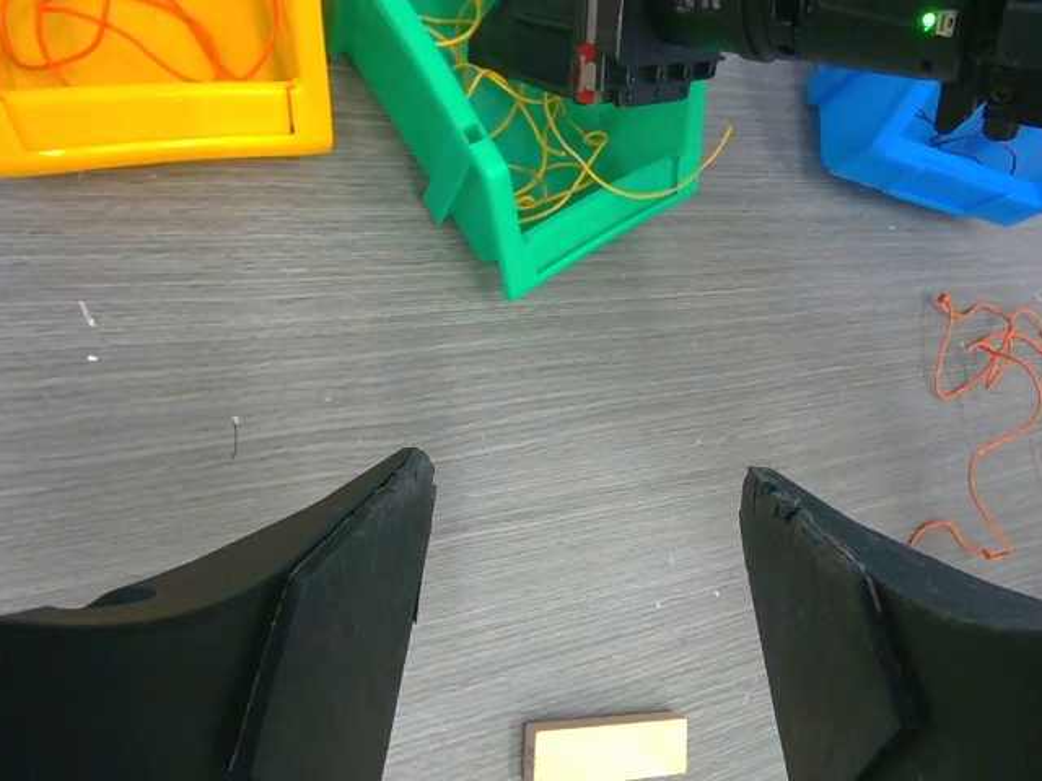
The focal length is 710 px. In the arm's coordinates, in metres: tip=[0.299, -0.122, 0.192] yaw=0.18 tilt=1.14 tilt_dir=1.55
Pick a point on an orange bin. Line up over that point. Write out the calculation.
Orange bin: at (241, 106)
Where the gripper would land: (429, 518)
Gap right in the image ≈ -0.088 m
Gap up in the image ≈ 0.152 m
Image right, in the arm's axes = (cos(yaw), sin(yaw)) = (cos(0.18), sin(0.18)) = (0.984, 0.179)
Image up, in the arm's axes = (-sin(yaw), cos(yaw)) = (-0.179, 0.984)
Move = gap right · image right + gap up · image up = -0.088 · (0.984, 0.179) + 0.152 · (-0.179, 0.984) = (-0.114, 0.134) m
Target = tip + move = (0.299, -0.122) + (-0.114, 0.134) = (0.185, 0.012) m
Length of the move = √((-0.114)² + 0.134²) = 0.176 m
Lined up before the move (within 0.02 m)? 0.176 ≥ 0.02, so no
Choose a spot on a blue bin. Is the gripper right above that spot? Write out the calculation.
Blue bin: at (884, 150)
Where the gripper would land: (429, 518)
Gap right in the image ≈ 0.226 m
Gap up in the image ≈ 0.202 m
Image right, in the arm's axes = (cos(yaw), sin(yaw)) = (cos(0.18), sin(0.18)) = (0.984, 0.179)
Image up, in the arm's axes = (-sin(yaw), cos(yaw)) = (-0.179, 0.984)
Move = gap right · image right + gap up · image up = 0.226 · (0.984, 0.179) + 0.202 · (-0.179, 0.984) = (0.186, 0.239) m
Target = tip + move = (0.299, -0.122) + (0.186, 0.239) = (0.485, 0.117) m
Length of the move = √(0.186² + 0.239²) = 0.303 m
Lined up (within 0.02 m)? 0.303 ≥ 0.02, so no
